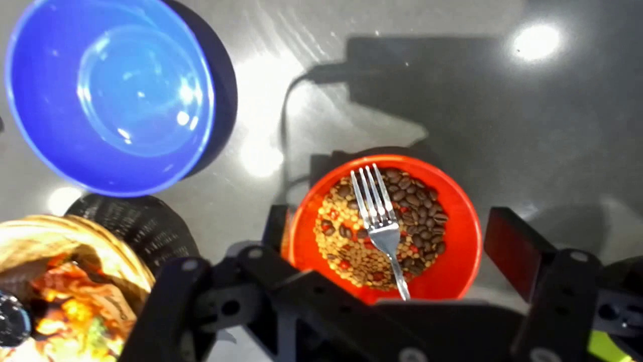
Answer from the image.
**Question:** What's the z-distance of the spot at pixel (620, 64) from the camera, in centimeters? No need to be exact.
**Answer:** Measured from the camera, the spot at pixel (620, 64) is 27 centimeters away.

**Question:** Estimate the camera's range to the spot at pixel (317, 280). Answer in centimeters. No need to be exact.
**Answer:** The spot at pixel (317, 280) is at a depth of 9 centimeters.

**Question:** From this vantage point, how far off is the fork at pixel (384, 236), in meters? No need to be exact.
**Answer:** The fork at pixel (384, 236) has a depth from the camera of 0.29 meters.

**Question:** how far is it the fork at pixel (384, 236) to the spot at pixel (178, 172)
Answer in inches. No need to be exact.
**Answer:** The distance from the fork at pixel (384, 236) to the spot at pixel (178, 172) is 6 inches.

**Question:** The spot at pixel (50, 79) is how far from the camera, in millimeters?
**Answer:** The distance from the camera to the spot at pixel (50, 79) is 271 millimeters.

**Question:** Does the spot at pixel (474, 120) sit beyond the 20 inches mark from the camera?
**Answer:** no

